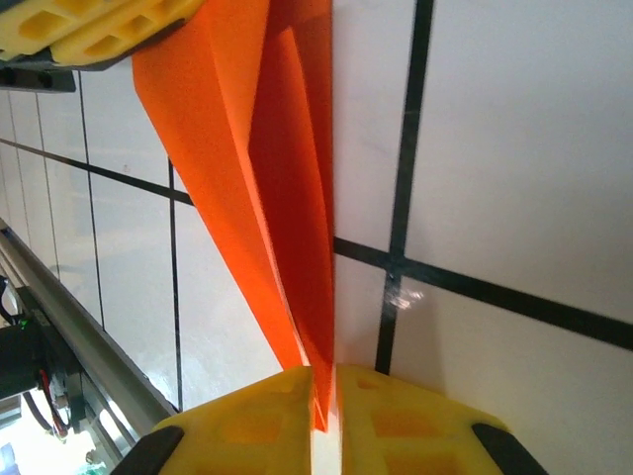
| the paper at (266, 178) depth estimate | 99 mm. |
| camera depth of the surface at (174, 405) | 178 mm. |
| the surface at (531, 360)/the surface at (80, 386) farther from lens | The surface at (80, 386). |
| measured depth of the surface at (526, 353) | 66 mm. |
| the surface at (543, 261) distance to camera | 62 mm. |
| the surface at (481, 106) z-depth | 65 mm. |
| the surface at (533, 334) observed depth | 64 mm. |
